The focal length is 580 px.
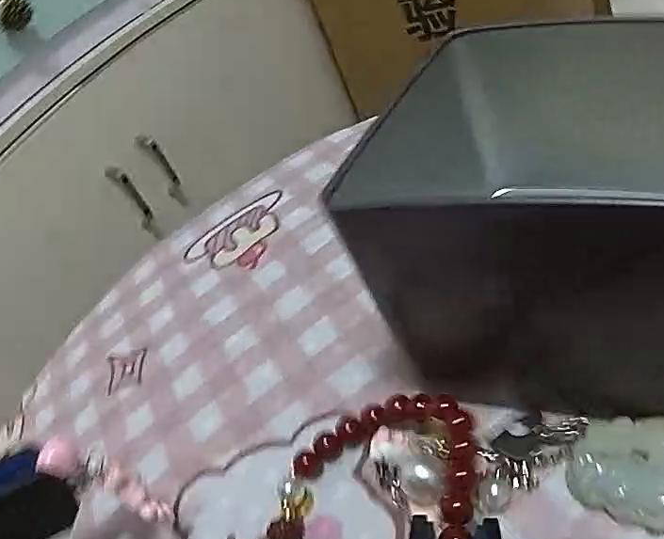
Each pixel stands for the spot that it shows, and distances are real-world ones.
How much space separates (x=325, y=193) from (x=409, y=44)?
3.181 ft

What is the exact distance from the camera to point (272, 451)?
0.546 ft

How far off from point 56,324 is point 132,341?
1.639 ft

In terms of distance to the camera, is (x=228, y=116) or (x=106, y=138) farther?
(x=228, y=116)

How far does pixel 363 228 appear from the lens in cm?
11.9

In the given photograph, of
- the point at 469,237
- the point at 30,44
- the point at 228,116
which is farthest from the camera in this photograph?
the point at 228,116

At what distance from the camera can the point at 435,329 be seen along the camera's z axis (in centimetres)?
13.5

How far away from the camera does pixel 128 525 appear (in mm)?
170

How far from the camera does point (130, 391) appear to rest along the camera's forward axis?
21.9 cm

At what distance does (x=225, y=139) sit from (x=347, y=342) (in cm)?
77.4

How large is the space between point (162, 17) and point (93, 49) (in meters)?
0.109

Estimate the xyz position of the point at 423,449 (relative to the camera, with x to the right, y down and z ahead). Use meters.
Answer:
(0.022, 0.044, 0.138)

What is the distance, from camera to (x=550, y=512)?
118mm

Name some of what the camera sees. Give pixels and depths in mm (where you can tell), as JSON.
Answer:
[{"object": "pale green jade pendant", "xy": [655, 480], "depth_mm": 107}, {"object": "red bead bracelet", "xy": [453, 480]}]

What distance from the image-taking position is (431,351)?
141 millimetres

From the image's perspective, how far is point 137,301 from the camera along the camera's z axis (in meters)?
0.266

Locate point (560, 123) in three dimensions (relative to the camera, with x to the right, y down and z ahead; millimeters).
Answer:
(72, -51, 179)

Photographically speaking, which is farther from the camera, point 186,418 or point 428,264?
point 186,418
